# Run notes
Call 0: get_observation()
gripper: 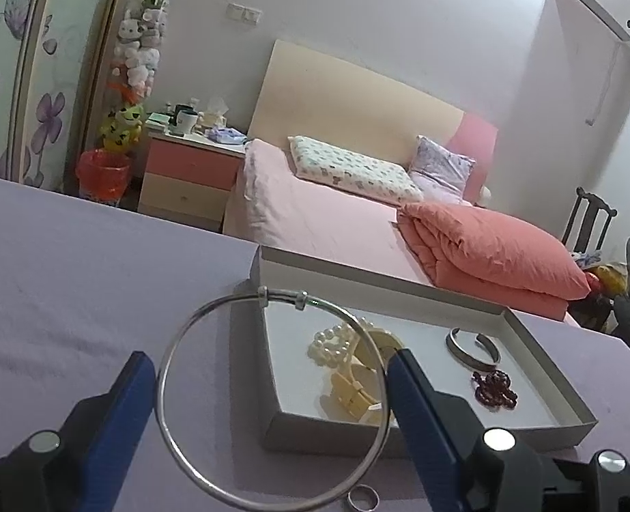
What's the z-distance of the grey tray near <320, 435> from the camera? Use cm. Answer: 23
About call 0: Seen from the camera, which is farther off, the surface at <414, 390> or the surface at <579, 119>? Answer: surface at <579, 119>
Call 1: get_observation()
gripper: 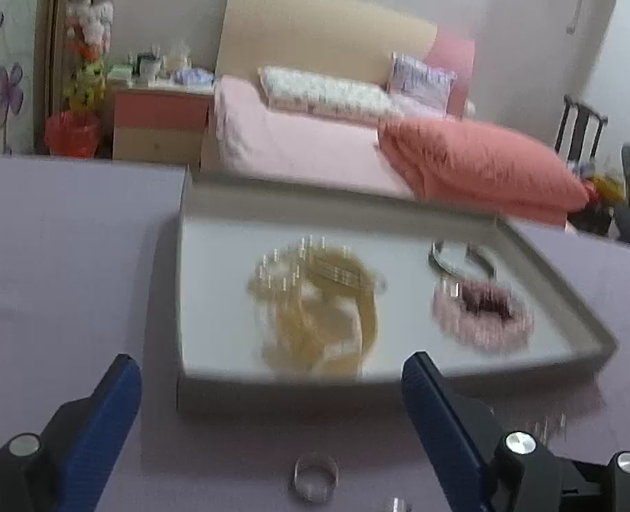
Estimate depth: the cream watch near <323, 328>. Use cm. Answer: 24
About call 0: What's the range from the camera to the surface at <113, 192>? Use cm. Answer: 175
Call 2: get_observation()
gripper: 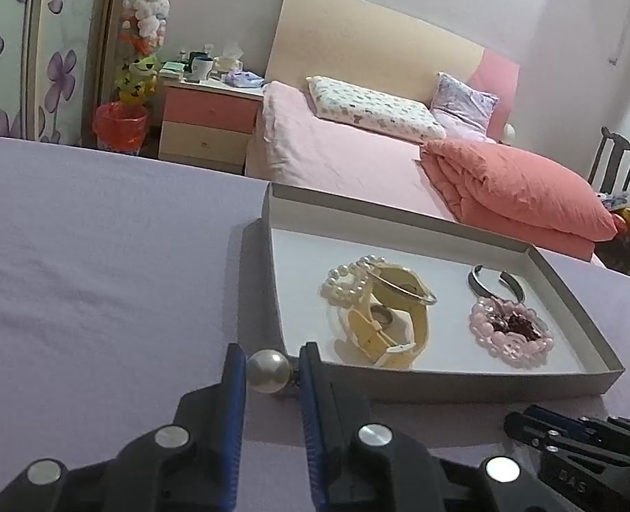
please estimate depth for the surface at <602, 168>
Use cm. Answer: 230
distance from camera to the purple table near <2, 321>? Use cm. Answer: 20
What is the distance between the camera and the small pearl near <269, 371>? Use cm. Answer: 12
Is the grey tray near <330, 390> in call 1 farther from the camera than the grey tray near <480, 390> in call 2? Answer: no
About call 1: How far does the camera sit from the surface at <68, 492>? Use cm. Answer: 6
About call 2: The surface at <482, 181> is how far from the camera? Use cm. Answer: 126
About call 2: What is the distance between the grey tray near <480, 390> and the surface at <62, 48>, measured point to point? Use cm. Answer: 178
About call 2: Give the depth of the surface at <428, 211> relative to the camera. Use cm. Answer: 133
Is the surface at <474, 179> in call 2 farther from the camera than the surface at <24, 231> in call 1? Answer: yes
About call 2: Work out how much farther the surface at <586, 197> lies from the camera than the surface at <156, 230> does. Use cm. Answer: 99
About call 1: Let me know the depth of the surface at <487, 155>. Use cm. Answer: 125
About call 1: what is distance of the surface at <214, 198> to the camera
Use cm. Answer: 33
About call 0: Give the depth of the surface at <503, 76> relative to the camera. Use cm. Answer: 229
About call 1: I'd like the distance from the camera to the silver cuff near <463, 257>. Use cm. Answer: 39
